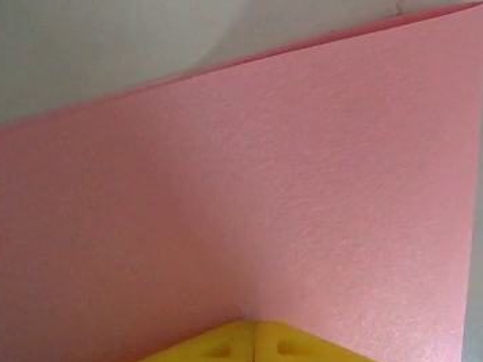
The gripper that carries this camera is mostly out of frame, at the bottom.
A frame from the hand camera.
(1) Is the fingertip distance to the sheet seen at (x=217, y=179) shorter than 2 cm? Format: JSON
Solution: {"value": false}
